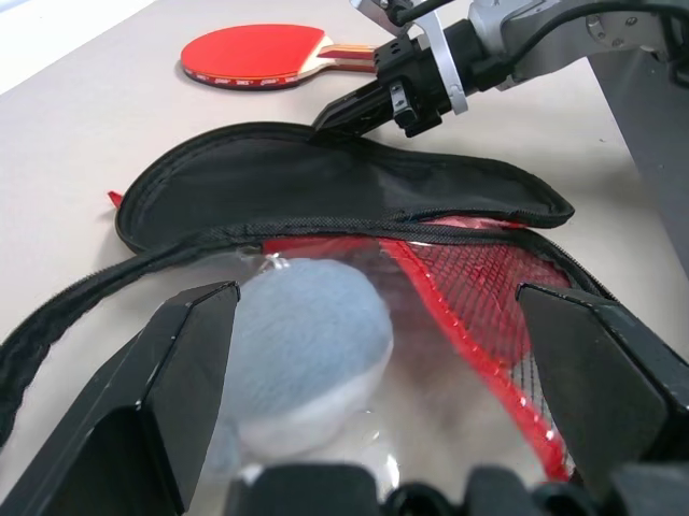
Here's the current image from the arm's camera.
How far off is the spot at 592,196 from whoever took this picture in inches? 11.7
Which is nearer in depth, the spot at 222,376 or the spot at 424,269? spot at 222,376
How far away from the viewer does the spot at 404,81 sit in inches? 11.2
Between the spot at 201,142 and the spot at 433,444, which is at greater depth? spot at 201,142
